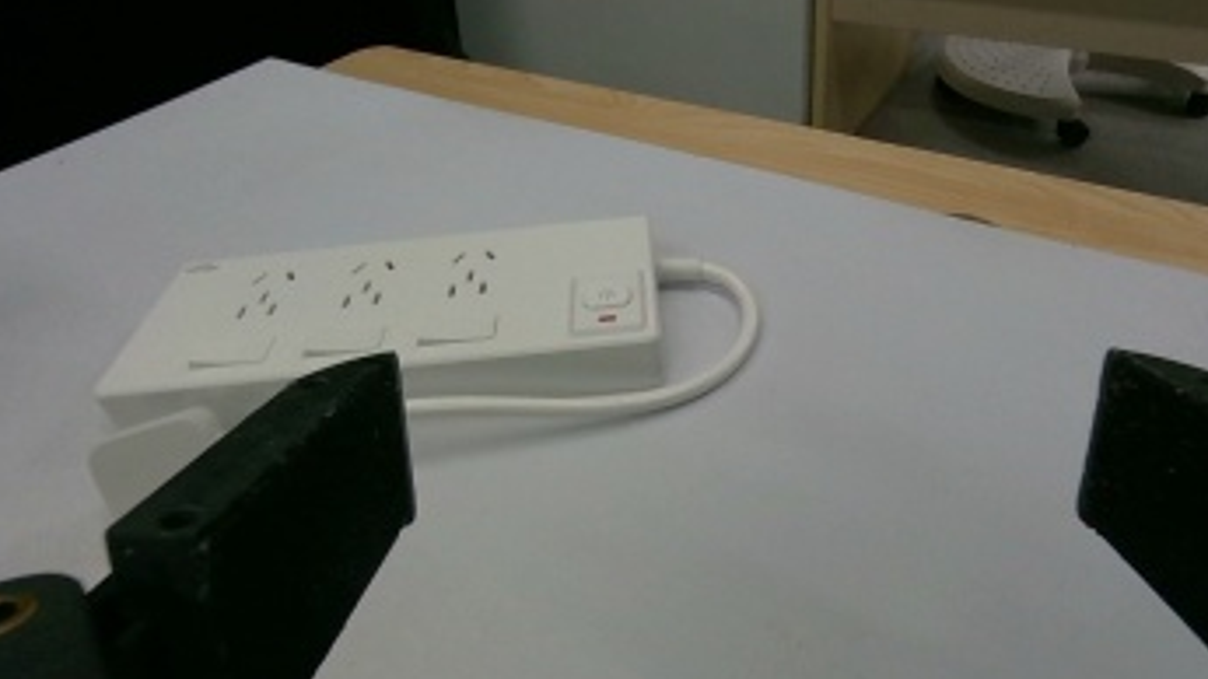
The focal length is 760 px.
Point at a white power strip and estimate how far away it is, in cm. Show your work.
Position in the image: (512, 313)
Edges: (100, 397), (733, 277)
Span in the image = √((733 - 100)² + (397 - 277)²) = 644 px
True span ≈ 24.8 cm
Distance = focal length × true span / span in the image = 760 × 24.8 / 644 = 29.3 cm
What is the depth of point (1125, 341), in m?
0.295
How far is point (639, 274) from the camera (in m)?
0.308
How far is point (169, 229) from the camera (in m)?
0.417
